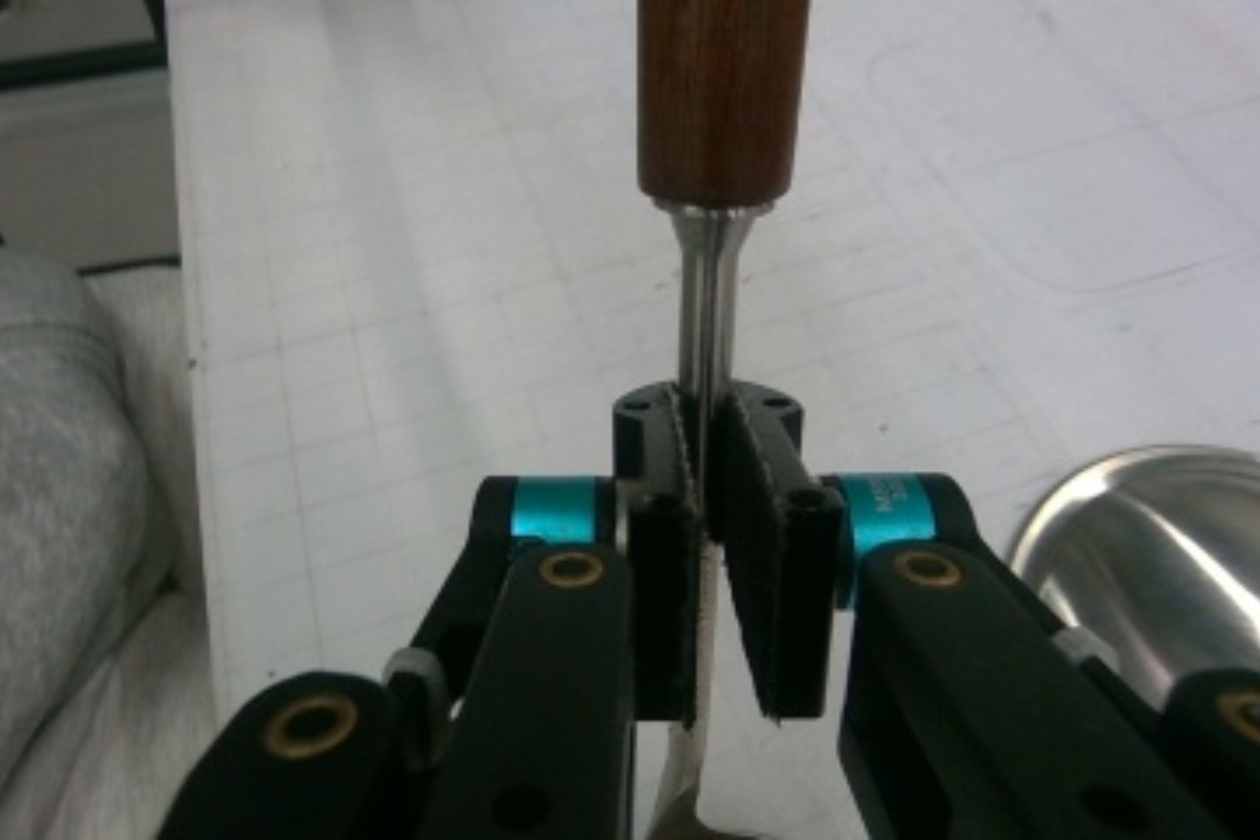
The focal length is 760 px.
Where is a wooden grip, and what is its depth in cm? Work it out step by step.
Pixel: (719, 43)
Edges: (643, 102), (797, 106)
Span in the image = √((797 − 643)² + (106 − 102)²) = 154 px
Real span ≈ 1.8 cm
Depth = focal length × real span / span in the image = 760 × 1.8 / 154 = 8.9 cm
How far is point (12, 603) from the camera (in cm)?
21.2
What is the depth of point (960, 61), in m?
0.33
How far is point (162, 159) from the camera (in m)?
1.15
